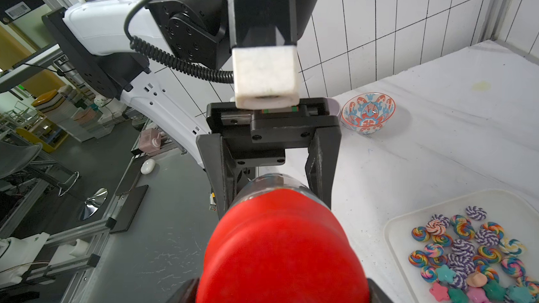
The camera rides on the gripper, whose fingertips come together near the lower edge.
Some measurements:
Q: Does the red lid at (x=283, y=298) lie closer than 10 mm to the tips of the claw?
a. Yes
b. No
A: b
